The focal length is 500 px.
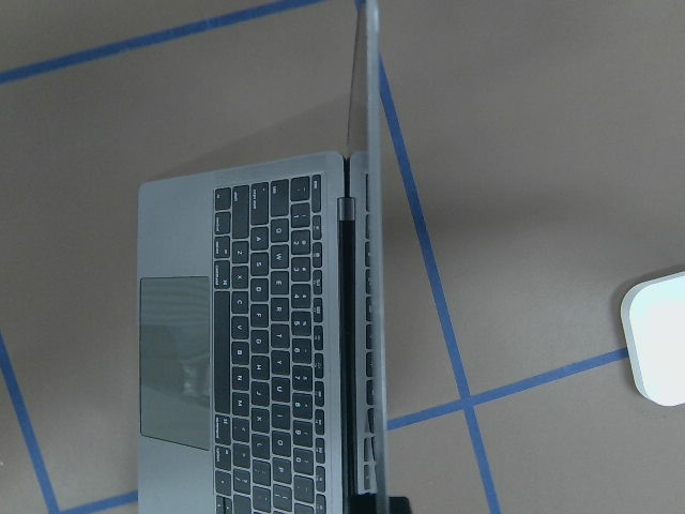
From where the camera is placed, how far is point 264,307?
34.1 centimetres

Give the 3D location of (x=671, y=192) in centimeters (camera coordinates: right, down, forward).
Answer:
(29.6, -6.0, 44.5)

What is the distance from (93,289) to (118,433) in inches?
5.12

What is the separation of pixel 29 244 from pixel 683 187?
58.5 centimetres

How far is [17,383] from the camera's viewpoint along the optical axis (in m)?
0.44

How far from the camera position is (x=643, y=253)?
0.45m

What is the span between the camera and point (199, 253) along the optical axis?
1.202 ft

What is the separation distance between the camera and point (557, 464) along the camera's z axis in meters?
0.45

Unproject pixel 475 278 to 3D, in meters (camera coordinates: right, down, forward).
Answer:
(0.118, 0.018, 0.441)

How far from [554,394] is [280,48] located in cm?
39.2

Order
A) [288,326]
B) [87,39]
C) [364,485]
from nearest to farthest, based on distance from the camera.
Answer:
[364,485], [288,326], [87,39]

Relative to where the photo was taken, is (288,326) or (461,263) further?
(461,263)

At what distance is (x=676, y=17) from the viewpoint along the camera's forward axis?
44.2 centimetres

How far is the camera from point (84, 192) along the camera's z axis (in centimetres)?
43.7

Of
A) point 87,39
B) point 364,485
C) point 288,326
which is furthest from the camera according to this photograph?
point 87,39

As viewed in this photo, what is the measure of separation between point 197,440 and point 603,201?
39.3 cm

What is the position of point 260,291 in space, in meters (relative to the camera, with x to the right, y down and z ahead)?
(-0.057, 0.023, 0.344)

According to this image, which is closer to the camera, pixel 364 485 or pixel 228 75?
pixel 364 485

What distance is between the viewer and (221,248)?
36.0 centimetres

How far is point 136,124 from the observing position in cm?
43.6

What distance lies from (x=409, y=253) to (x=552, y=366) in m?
0.16

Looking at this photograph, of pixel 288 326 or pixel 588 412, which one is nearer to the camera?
pixel 288 326

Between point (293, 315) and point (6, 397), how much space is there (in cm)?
30.3
